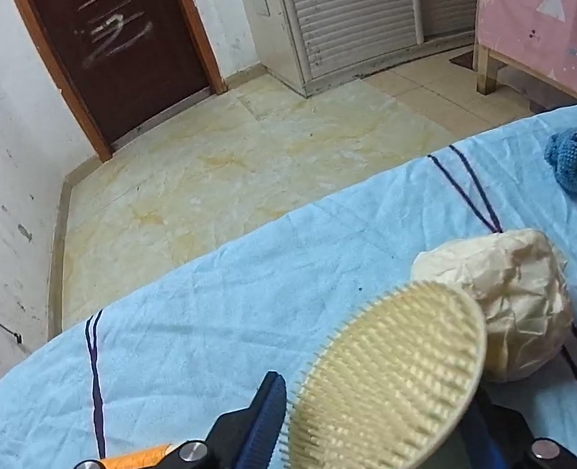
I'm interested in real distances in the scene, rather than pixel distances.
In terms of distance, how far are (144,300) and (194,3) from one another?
2216mm

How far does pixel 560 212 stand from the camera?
0.143 metres

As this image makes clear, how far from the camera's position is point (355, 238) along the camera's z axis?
0.543 feet

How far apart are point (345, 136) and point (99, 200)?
130.6 centimetres

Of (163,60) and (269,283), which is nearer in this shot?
(269,283)

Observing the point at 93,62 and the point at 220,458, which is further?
the point at 93,62

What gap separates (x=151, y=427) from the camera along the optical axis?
134 millimetres

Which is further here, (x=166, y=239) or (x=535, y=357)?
(x=166, y=239)

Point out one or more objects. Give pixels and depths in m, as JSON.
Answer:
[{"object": "crumpled beige paper ball", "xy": [518, 310], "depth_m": 0.092}, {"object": "cream oval bristle brush", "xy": [387, 389], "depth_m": 0.088}]

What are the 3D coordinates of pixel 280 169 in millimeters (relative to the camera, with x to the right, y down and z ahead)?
(-37, -261, 1502)

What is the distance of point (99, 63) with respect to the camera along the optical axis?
6.070 feet

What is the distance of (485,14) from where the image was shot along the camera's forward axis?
124.1cm

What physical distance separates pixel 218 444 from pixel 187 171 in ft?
5.701

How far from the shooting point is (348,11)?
1.625 metres

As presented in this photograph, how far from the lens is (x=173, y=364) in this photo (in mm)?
151

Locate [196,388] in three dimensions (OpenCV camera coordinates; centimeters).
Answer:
(-3.9, 6.0, 14.0)

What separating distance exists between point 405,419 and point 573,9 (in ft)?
4.905

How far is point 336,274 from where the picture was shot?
0.512 ft
